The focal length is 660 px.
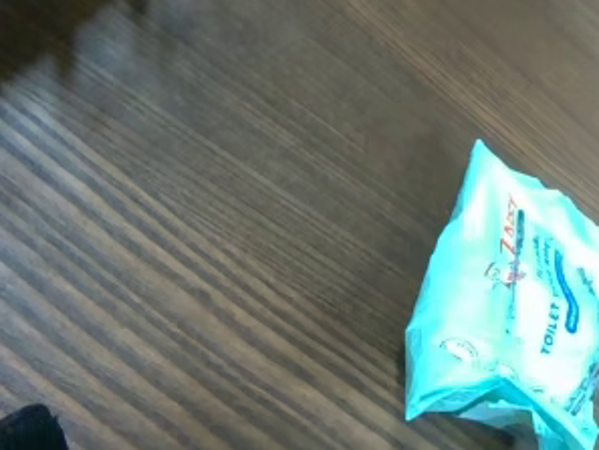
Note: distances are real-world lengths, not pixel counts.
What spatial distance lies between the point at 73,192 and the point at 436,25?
17.9 centimetres

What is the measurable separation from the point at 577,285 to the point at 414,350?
0.068 m

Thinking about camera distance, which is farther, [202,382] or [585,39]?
[585,39]

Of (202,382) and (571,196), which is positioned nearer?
(202,382)

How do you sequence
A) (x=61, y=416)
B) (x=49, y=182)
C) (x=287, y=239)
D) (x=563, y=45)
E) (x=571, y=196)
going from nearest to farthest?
(x=61, y=416)
(x=49, y=182)
(x=287, y=239)
(x=571, y=196)
(x=563, y=45)

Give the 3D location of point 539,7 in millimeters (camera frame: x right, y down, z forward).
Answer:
(131, -120, 340)

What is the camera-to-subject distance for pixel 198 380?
0.199 meters

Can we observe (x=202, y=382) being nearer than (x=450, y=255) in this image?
Yes

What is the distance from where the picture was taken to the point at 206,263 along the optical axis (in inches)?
8.39

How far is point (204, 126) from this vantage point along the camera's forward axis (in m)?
0.232

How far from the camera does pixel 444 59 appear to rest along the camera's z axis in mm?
292

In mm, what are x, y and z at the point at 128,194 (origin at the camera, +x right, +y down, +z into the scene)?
(-50, -9, 213)

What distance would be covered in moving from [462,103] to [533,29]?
0.083m

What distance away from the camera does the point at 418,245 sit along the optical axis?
24.5cm

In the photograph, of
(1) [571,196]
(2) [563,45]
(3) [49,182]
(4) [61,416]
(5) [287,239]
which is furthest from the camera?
(2) [563,45]

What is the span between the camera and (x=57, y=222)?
7.97 inches

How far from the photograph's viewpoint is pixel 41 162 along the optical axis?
0.208 m

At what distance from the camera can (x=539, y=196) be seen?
9.47 inches

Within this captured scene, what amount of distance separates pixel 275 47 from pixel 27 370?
14.1 cm

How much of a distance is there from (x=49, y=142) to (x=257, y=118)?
0.219 ft

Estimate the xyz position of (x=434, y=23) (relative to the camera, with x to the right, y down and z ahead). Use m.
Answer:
(0.063, -0.095, 0.300)

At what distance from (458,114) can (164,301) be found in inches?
5.94

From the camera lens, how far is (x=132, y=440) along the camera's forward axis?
187 millimetres
